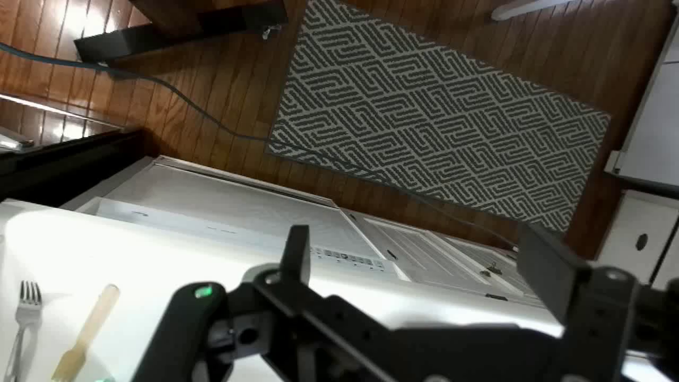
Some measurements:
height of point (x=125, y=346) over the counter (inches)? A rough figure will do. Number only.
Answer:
0
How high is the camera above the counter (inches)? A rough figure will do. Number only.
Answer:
22
